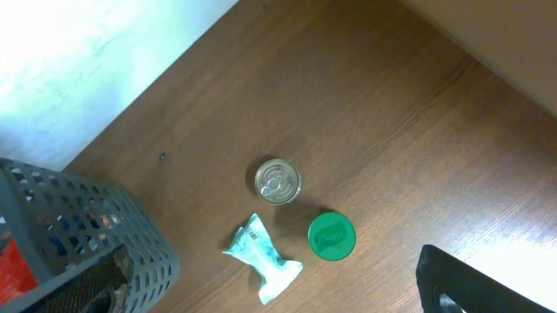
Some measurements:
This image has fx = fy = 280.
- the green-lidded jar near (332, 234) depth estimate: 38.8 cm
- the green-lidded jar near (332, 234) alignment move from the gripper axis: right 7.5 cm, down 18.8 cm
